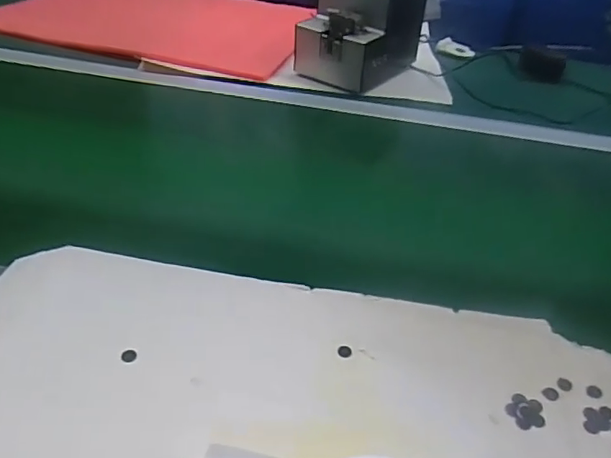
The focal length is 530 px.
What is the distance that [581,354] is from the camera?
0.408m

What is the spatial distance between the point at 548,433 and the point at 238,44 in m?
0.851

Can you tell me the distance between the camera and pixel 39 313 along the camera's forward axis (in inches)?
15.83

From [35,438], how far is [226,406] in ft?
0.405

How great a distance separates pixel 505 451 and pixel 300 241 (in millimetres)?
1008

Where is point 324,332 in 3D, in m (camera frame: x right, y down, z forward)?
(0.014, 0.080, 0.412)

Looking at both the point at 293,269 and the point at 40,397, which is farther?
the point at 293,269

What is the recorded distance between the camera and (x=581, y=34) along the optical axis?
3.565 feet

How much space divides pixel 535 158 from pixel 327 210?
73.5cm

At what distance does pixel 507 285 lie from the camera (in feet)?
6.088

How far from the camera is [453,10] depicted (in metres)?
1.110

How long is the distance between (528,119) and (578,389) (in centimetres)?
48.8

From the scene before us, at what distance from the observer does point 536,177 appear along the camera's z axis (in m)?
1.642

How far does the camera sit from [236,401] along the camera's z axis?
0.377 m

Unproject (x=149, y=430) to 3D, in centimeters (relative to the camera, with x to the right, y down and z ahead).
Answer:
(-10.7, 13.8, 36.5)

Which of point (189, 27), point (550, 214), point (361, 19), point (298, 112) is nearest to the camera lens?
point (361, 19)

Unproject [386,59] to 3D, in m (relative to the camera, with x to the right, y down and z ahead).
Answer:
(0.124, -0.261, 0.817)

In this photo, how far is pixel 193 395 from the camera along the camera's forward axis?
38.3cm

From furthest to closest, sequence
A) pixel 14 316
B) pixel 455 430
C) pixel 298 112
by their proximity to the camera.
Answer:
pixel 298 112, pixel 14 316, pixel 455 430

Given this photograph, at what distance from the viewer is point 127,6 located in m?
1.052

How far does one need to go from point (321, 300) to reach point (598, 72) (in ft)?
3.042

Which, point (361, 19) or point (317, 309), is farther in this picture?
point (361, 19)

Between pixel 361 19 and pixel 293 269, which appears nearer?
pixel 361 19
